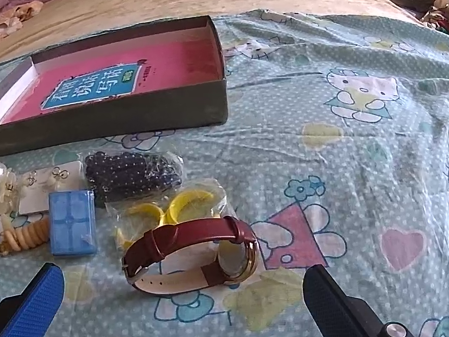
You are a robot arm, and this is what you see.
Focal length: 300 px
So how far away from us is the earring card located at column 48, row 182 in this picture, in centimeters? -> 22.9 cm
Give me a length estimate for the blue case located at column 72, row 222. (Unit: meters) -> 0.044 m
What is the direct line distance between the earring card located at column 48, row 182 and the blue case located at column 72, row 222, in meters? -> 0.067 m
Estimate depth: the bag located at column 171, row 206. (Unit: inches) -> 8.1 in
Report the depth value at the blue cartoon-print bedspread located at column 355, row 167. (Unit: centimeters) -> 19.6 cm
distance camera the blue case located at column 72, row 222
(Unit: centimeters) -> 18.3 cm
